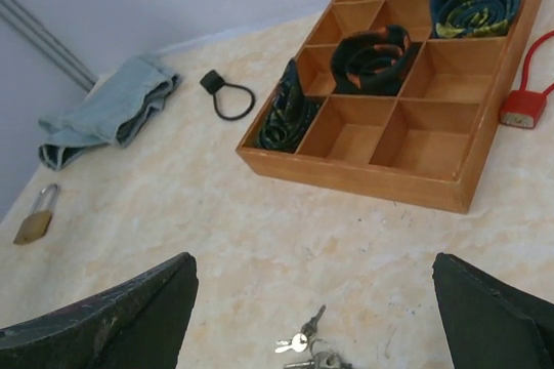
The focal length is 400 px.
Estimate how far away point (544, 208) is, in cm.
32.8
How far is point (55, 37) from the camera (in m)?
0.842
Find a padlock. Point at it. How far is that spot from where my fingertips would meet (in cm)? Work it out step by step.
Where the fingertips would meet: at (317, 262), depth ≈ 14.9 cm
Padlock: at (33, 230), depth ≈ 64.2 cm
Ahead = object depth - fingertip depth = 64.2 - 14.9 = 49.3 cm
Right of the fingertips ≈ -47.3 cm
Down from the fingertips ≈ 1.5 cm
Total distance = sqrt(ahead^2 + right^2 + down^2) = sqrt(49.3^2 + (-47.3)^2 + 1.5^2) = 68.3 cm
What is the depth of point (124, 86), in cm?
73.4
